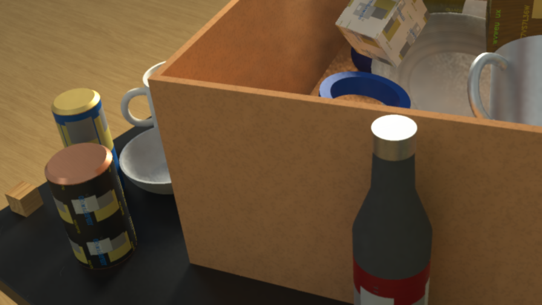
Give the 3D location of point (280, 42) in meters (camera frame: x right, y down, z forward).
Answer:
(0.012, -0.134, 0.793)

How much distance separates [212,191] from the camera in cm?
60.0

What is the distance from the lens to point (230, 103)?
52.9cm

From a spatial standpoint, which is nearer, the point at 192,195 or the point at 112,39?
the point at 192,195

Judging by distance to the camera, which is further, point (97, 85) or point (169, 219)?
point (97, 85)

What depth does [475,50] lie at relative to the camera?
0.86 m

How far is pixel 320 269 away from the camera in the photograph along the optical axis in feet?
1.98

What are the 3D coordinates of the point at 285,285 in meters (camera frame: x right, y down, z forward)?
(0.015, 0.130, 0.638)

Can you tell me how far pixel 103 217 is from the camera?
2.109ft

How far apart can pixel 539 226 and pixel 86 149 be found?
1.384 ft

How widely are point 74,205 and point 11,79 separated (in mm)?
2091

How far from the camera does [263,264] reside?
0.63 meters

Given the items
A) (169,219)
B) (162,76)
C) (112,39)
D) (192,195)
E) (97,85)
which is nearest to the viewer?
(162,76)

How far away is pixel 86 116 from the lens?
0.70 metres

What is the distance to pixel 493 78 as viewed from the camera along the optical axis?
58.2 centimetres

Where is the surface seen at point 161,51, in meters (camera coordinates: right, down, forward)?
(-0.437, -0.405, 2.600)

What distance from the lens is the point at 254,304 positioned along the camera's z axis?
2.049 feet

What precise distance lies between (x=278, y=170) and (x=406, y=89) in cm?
31.4

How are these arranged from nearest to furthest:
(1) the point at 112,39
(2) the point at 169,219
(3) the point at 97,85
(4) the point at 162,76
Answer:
(4) the point at 162,76 → (2) the point at 169,219 → (3) the point at 97,85 → (1) the point at 112,39

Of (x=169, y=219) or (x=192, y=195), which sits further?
(x=169, y=219)

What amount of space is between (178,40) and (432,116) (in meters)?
2.30

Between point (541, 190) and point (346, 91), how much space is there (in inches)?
12.29

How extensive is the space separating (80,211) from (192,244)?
0.12m
